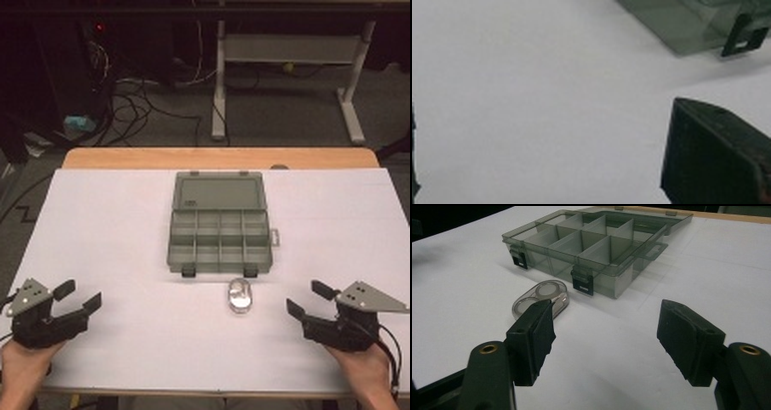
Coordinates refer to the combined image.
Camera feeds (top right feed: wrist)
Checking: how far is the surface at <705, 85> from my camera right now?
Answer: 23.5 centimeters
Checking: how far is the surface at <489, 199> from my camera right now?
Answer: 14.5 centimeters
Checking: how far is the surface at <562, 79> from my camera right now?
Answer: 20.6 centimeters
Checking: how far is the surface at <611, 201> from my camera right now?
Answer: 16.0 centimeters
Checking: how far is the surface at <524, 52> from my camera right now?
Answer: 21.5 centimeters
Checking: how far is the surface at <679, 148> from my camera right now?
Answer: 10.5 centimeters
